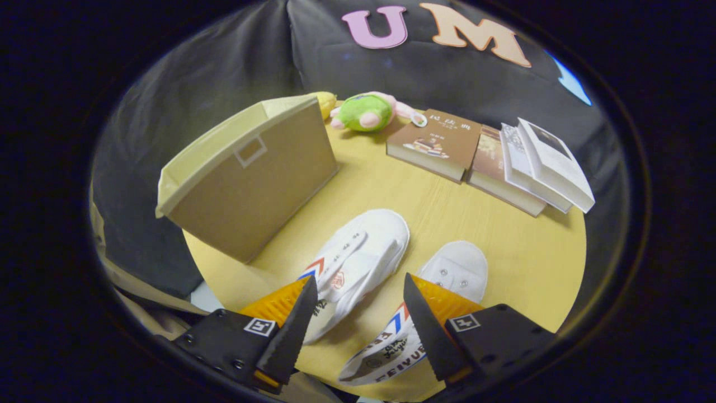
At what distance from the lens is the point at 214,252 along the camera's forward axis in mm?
265

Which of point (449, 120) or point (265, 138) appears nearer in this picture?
point (265, 138)

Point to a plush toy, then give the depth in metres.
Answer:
[368, 111], 0.356 metres

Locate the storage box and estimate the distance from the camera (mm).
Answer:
(246, 179), 196 mm

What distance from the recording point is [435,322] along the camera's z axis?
0.238 feet

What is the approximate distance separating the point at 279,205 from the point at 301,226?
0.179 feet

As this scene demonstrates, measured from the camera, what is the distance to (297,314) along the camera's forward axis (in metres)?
0.085

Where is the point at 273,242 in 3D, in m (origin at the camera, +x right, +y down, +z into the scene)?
(-0.147, 0.063, 0.273)

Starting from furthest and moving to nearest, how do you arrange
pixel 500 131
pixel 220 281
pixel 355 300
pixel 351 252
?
1. pixel 500 131
2. pixel 220 281
3. pixel 351 252
4. pixel 355 300

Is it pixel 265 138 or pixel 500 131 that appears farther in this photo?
pixel 500 131

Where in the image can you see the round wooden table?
(521, 258)

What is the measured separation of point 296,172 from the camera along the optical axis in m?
0.269

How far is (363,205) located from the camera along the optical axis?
304mm

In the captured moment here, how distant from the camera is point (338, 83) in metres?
0.712

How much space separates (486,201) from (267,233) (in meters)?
0.381

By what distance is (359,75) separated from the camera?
2.066ft

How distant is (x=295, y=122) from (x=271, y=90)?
0.856m

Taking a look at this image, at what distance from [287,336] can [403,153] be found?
1.195ft

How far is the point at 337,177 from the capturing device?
0.355m

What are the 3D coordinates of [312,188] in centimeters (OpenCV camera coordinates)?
(-9.1, -4.2, 32.3)
